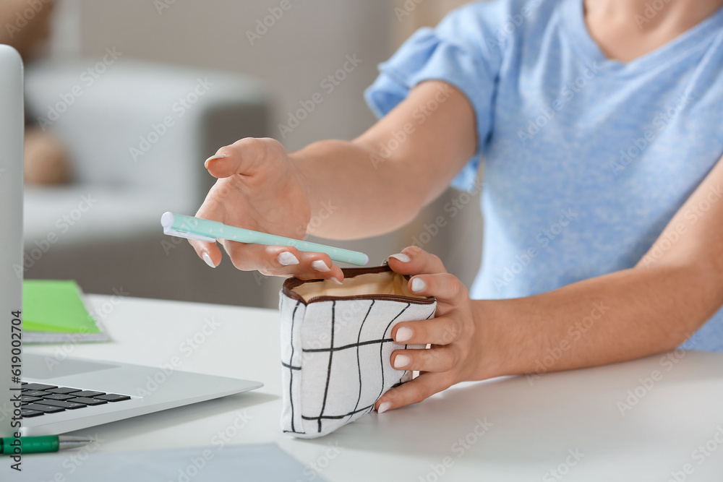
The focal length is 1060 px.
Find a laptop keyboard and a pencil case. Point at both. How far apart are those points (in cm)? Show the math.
Laptop keyboard: at (61, 399), depth ≈ 74.6 cm
Pencil case: at (341, 345), depth ≈ 71.1 cm
Offset across the image ≈ 20.2 cm
Depth offset = 74.6 - 71.1 = 3.5 cm
Distance = √(offset across the image² + depth offset²) = √(20.2² + 3.5²) = 20.5 cm
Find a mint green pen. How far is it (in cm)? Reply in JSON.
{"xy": [247, 237], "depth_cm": 74.6}
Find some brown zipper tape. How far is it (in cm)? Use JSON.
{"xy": [352, 273], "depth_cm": 76.9}
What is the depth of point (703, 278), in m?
1.020
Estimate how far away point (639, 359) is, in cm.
96.6
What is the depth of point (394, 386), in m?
0.782
